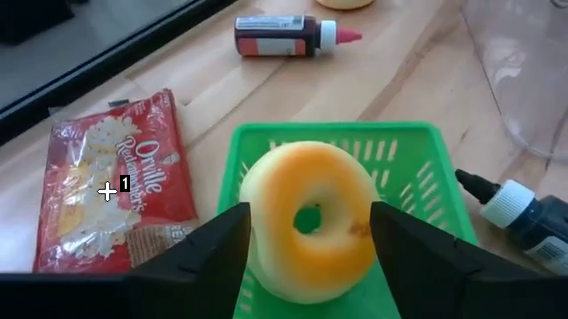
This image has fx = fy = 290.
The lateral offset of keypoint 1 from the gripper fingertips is 13 cm to the left.
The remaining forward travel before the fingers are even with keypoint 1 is 7 cm.
